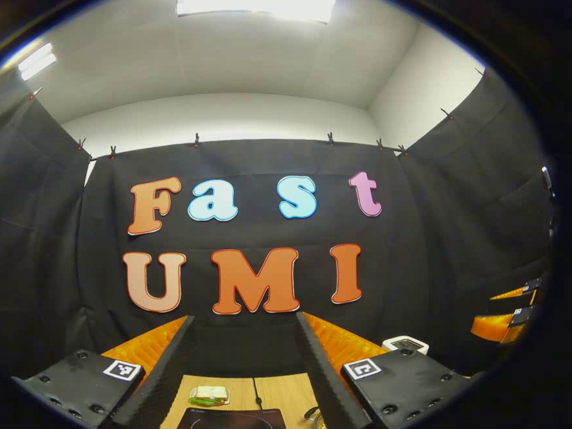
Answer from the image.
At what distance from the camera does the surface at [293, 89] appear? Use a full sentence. Looking through the camera, the surface at [293, 89] is about 250.4 cm away.
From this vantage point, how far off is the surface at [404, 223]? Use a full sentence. In camera coordinates, the surface at [404, 223] has a depth of 108.6 cm.
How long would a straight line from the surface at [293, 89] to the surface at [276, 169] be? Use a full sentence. The surface at [293, 89] and the surface at [276, 169] are 223.7 cm apart.
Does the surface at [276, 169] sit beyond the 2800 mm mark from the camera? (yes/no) No.
